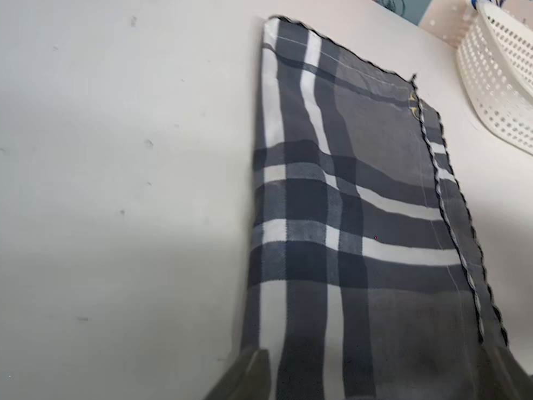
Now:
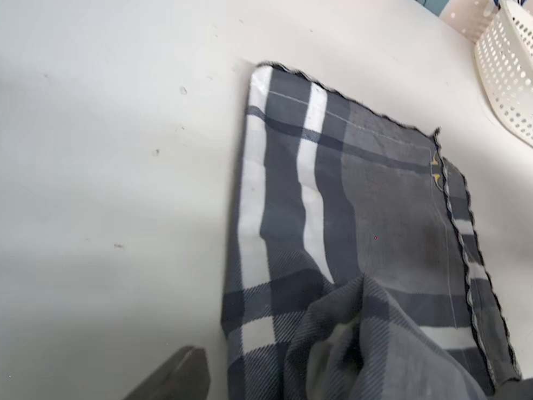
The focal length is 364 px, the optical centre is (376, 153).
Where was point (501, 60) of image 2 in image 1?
[482, 65]
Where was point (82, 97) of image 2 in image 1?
[42, 165]
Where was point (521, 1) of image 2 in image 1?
[500, 2]
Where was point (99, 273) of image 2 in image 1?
[63, 351]
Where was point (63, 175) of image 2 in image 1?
[23, 252]
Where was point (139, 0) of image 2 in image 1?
[100, 54]
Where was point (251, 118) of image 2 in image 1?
moved
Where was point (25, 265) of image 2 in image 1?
out of view
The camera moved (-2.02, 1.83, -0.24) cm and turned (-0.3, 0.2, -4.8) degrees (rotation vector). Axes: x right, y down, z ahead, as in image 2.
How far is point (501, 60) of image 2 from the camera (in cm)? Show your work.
Match in image 1: (482, 65)
Lens distortion: small, but non-square pixels can throw off triangulation
Depth by eye: about 51.2 cm
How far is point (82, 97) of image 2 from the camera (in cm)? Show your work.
Match in image 1: (42, 165)
Lens distortion: small
Without the rotation = (42, 165) rotated by (0.3, -0.2, 4.8) degrees = (40, 135)
Disparity in x = 40 - 82 = -42 px
Pixels from centre = 40 - 376 = -336 px
Depth = (focal length * move right - pixels from centre * move ahead) / disparity = (364 * (-2.02) - (-336) * (-0.24)) / (-42) = (-735.28 - 80.64) / (-42) = -815.92 / (-42) = 19.4 cm
